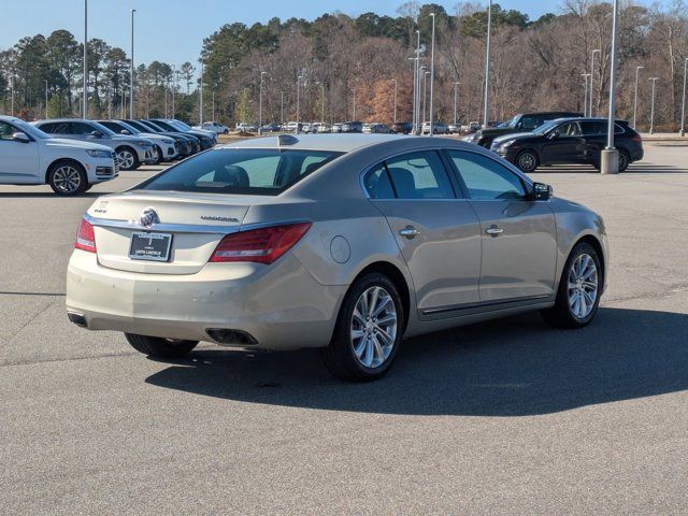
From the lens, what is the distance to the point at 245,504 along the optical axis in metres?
4.77

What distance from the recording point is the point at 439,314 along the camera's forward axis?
7688 millimetres

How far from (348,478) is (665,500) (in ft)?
4.69

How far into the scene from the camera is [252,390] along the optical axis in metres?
6.95

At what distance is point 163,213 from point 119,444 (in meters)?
1.59

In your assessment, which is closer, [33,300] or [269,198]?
[269,198]

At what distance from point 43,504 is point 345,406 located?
7.22 feet

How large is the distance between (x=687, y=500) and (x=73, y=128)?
2907 cm

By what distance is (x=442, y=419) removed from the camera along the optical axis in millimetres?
6242

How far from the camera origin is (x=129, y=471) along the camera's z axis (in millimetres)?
5250

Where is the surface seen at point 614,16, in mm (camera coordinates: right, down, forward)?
(8389, -7488, 34156)

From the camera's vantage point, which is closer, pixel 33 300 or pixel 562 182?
pixel 33 300

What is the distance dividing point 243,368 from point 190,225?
1421 mm

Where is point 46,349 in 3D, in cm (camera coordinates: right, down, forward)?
(-220, 68, 814)

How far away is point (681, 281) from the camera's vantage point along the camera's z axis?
12.0 meters

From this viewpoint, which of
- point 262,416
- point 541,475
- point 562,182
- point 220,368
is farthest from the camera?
point 562,182

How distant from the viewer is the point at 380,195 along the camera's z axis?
7367mm

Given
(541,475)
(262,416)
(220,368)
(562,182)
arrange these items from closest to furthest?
1. (541,475)
2. (262,416)
3. (220,368)
4. (562,182)

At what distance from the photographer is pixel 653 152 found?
57.2 meters

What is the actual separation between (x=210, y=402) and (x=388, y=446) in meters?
1.40

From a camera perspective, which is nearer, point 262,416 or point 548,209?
point 262,416

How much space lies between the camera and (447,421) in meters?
6.20

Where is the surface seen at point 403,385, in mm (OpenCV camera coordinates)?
(384, 821, 7094)
